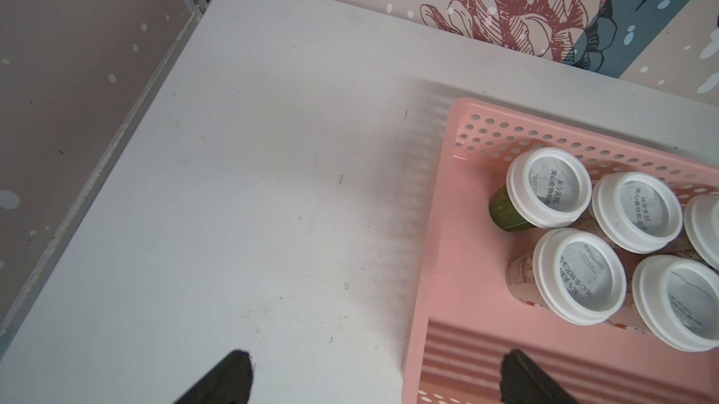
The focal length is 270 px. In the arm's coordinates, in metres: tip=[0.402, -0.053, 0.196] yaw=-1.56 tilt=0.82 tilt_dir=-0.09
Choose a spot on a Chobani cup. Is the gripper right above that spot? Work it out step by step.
Chobani cup: at (543, 197)
Where the gripper would land: (357, 327)
Offset right in the image ≈ 0.162 m
Offset up in the image ≈ 0.103 m
Image right, in the arm's axes = (cos(yaw), sin(yaw)) = (cos(-1.56), sin(-1.56)) = (0.011, -1.000)
Image up, in the arm's axes = (-sin(yaw), cos(yaw)) = (1.000, 0.011)
Move = offset right × image right + offset up × image up = 0.162 × (0.011, -1.000) + 0.103 × (1.000, 0.011) = (0.105, -0.161) m
Goal = tip + move = (0.402, -0.053) + (0.105, -0.161) = (0.507, -0.214) m
Distance to move = √(0.105² + (-0.161)²) = 0.192 m
Lined up (within 0.02 m)? 0.192 ≥ 0.02, so no
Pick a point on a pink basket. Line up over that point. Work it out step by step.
Pink basket: at (676, 401)
Where the gripper would land: (357, 327)
Offset right in the image ≈ 0.317 m
Offset up in the image ≈ -0.066 m
Image right, in the arm's axes = (cos(yaw), sin(yaw)) = (cos(-1.56), sin(-1.56)) = (0.011, -1.000)
Image up, in the arm's axes = (-sin(yaw), cos(yaw)) = (1.000, 0.011)
Move = offset right × image right + offset up × image up = 0.317 × (0.011, -1.000) + (-0.066) × (1.000, 0.011) = (-0.063, -0.318) m
Goal = tip + move = (0.402, -0.053) + (-0.063, -0.318) = (0.339, -0.371) m
Distance to move = √((-0.063)² + (-0.318)²) = 0.324 m
Already lined up (within 0.02 m)? 0.324 ≥ 0.02, so no
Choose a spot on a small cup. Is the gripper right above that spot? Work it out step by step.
Small cup: at (684, 303)
Where the gripper would land: (357, 327)
Offset right in the image ≈ 0.261 m
Offset up in the image ≈ 0.018 m
Image right, in the arm's axes = (cos(yaw), sin(yaw)) = (cos(-1.56), sin(-1.56)) = (0.011, -1.000)
Image up, in the arm's axes = (-sin(yaw), cos(yaw)) = (1.000, 0.011)
Move = offset right × image right + offset up × image up = 0.261 × (0.011, -1.000) + 0.018 × (1.000, 0.011) = (0.021, -0.261) m
Goal = tip + move = (0.402, -0.053) + (0.021, -0.261) = (0.423, -0.314) m
Distance to move = √(0.021² + (-0.261)²) = 0.262 m
Lined up (within 0.02 m)? 0.262 ≥ 0.02, so no
